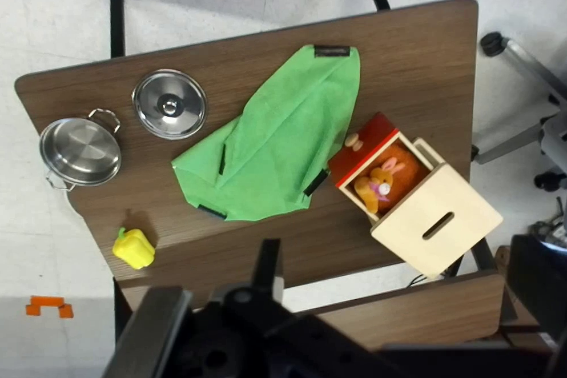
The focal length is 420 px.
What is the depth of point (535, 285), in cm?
14.1
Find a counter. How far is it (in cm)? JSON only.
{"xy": [430, 75], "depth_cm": 61.0}
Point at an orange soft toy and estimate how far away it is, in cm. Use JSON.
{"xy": [366, 193], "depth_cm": 55.7}
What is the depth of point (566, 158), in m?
0.95
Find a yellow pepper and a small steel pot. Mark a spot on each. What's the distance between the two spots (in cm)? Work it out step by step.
Yellow pepper: at (134, 250), depth ≈ 64.7 cm
Small steel pot: at (80, 151), depth ≈ 59.1 cm
Gap across the image ≈ 15.4 cm
Depth gap = 64.7 - 59.1 = 5.6 cm
Total distance = sqrt(gap across the image^2 + depth gap^2) = sqrt(15.4^2 + 5.6^2) = 16.4 cm
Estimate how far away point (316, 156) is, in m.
0.60
